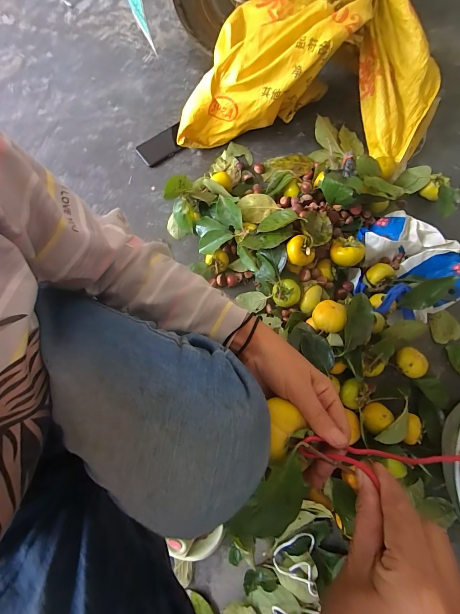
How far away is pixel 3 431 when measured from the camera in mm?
197

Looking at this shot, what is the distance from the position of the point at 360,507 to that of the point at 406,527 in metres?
0.03

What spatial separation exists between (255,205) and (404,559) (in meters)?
0.62

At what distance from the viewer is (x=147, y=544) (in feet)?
0.92

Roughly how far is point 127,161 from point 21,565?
2.821 ft

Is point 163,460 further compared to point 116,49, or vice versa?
point 116,49

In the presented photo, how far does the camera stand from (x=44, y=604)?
231 mm

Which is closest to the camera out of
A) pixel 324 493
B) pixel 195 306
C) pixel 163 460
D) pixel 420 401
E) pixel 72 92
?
pixel 163 460

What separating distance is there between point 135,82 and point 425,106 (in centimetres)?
85.5

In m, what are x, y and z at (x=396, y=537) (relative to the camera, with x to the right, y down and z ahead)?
(0.099, 0.137, 0.163)

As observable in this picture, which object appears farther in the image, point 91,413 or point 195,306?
point 195,306

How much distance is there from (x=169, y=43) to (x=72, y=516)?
128.1 cm

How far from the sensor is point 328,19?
58.4cm

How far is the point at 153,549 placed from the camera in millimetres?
278

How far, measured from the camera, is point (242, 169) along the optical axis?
2.566 ft

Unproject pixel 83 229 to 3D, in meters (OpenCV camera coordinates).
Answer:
(-0.132, -0.070, 0.247)

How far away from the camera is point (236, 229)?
651mm

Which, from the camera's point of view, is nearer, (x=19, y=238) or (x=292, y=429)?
(x=19, y=238)

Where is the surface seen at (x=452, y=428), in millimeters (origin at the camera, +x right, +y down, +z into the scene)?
(437, 238, 538)

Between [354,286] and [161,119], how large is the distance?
0.74 meters

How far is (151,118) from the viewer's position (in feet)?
2.76

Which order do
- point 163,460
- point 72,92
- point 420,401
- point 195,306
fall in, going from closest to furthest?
point 163,460
point 195,306
point 420,401
point 72,92

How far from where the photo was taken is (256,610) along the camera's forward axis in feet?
1.77
